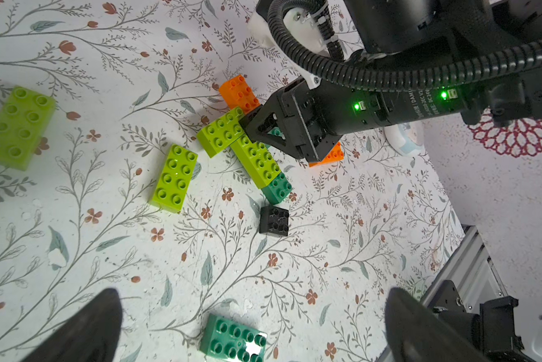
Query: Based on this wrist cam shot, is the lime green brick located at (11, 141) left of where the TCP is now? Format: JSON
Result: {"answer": true}
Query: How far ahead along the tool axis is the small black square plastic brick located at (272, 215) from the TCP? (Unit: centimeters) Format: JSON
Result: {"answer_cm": 21.0}
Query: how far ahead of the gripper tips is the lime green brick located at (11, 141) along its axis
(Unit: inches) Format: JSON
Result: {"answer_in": 6.0}
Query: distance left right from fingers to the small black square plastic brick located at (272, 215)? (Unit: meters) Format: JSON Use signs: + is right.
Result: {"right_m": 0.019}
